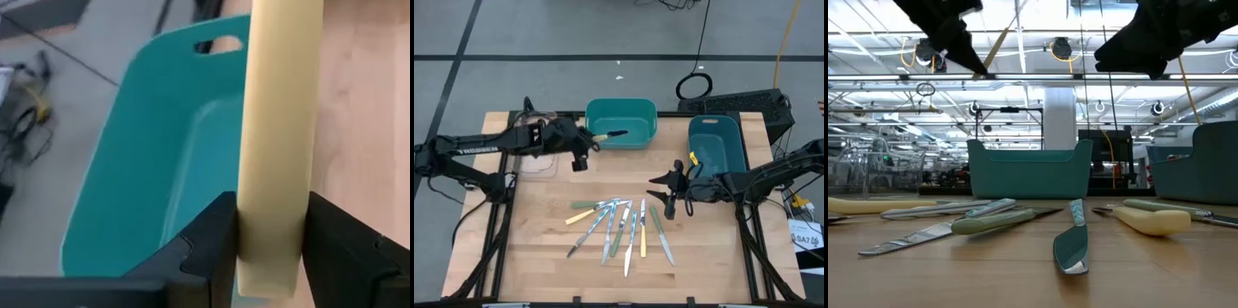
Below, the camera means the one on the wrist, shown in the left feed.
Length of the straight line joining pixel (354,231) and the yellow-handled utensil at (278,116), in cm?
roughly 3.3 cm
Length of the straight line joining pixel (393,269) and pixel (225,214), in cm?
roughly 4.1 cm
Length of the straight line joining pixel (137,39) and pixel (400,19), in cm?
roughly 198.4 cm
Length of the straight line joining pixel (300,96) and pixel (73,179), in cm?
roughly 193.8 cm
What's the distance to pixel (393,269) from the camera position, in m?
About 0.057 m.
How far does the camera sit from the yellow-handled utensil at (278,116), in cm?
I'd say 8.6 cm.
